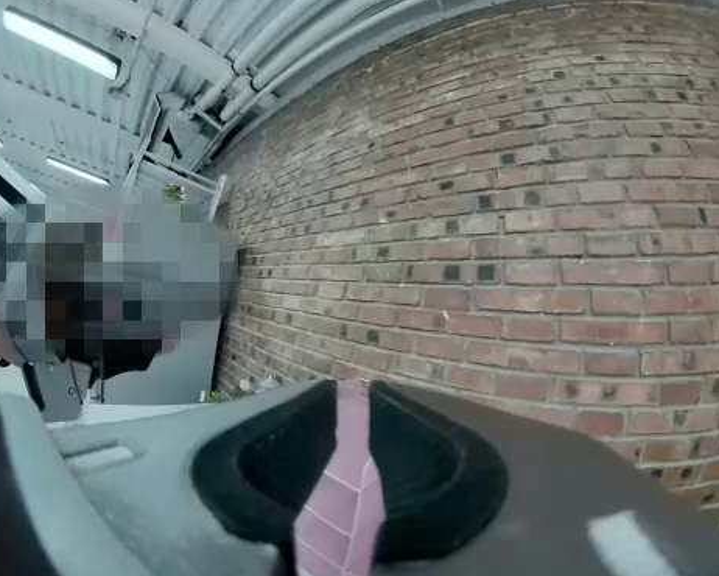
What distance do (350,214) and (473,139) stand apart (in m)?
0.44

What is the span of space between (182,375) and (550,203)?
4.708 ft

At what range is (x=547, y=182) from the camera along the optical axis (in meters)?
0.43

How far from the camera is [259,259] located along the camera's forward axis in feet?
3.44

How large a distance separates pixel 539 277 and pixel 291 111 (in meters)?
1.57

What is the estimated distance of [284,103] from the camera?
4.333ft

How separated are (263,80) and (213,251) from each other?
1084 mm

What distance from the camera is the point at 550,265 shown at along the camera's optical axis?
416 mm

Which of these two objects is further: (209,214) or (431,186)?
(209,214)

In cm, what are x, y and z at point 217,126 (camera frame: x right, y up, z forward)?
(-114.8, 128.1, 145.4)

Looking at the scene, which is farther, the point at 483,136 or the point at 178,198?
the point at 178,198

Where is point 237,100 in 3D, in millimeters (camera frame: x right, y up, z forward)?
(-829, 1262, 1193)

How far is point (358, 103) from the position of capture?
84.8 centimetres

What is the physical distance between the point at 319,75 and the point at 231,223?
108.5 centimetres

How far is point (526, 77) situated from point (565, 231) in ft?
1.65

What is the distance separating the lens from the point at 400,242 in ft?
2.08

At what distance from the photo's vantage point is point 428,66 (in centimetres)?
66.4

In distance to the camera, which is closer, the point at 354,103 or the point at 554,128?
the point at 554,128

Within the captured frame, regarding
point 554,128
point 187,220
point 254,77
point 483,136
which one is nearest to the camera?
point 554,128

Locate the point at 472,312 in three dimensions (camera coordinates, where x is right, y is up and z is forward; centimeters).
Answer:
(25.2, -5.7, 50.1)

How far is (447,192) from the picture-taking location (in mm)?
572

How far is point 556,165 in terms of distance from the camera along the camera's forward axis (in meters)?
0.41

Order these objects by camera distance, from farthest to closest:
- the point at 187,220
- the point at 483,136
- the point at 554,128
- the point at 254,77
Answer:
the point at 254,77, the point at 187,220, the point at 483,136, the point at 554,128
